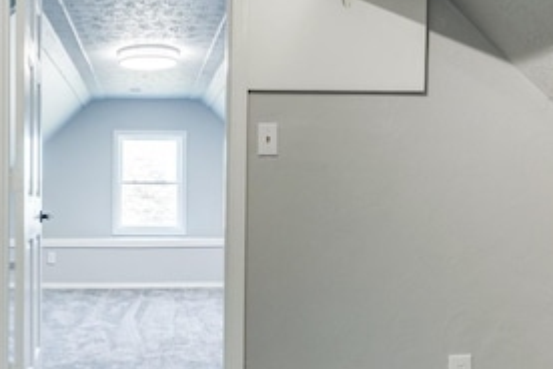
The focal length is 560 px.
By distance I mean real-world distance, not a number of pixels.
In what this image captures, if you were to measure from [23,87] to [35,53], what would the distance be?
1.22ft

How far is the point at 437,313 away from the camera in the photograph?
2032 millimetres

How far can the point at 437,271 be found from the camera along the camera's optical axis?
203cm

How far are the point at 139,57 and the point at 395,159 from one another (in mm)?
2435

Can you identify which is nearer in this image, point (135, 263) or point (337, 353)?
point (337, 353)

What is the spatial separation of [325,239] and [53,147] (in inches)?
169

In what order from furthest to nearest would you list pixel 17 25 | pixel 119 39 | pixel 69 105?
pixel 69 105 → pixel 119 39 → pixel 17 25

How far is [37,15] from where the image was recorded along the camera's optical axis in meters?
2.22

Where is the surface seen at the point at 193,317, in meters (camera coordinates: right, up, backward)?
(-0.66, -1.03, -4.27)

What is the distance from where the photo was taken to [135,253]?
5453 mm

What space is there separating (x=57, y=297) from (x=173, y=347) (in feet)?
5.97

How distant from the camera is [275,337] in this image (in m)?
1.92

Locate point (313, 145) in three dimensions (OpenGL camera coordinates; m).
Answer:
(0.10, 0.13, -1.95)

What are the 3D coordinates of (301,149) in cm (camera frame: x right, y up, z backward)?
(6, 11, -194)

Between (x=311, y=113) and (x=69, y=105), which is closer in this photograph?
(x=311, y=113)

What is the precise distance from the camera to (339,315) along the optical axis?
1.96m

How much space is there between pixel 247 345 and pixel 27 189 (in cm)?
98

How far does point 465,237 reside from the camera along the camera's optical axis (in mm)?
2055

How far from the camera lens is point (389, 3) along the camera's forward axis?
6.57 ft

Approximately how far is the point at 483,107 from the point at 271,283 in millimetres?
901

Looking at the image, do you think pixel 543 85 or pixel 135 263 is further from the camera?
pixel 135 263

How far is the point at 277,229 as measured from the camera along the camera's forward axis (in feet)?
6.30

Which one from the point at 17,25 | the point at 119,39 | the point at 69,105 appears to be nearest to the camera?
the point at 17,25
